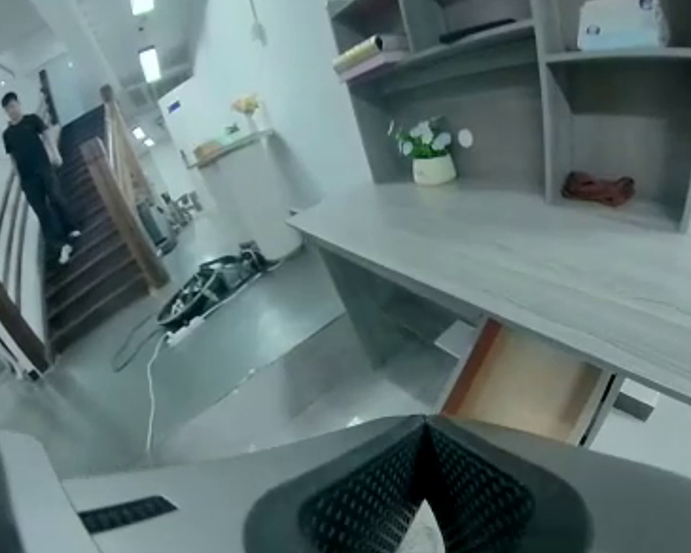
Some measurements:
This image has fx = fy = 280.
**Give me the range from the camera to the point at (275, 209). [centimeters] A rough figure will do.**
Around 232 centimeters

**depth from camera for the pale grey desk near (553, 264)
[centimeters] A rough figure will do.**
Around 44 centimeters

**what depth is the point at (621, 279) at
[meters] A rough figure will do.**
Around 0.34 meters

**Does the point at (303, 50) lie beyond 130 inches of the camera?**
No

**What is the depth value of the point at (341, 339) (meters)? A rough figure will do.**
Around 1.42 meters

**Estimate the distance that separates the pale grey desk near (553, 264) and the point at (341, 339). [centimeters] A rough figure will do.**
Around 111 centimeters

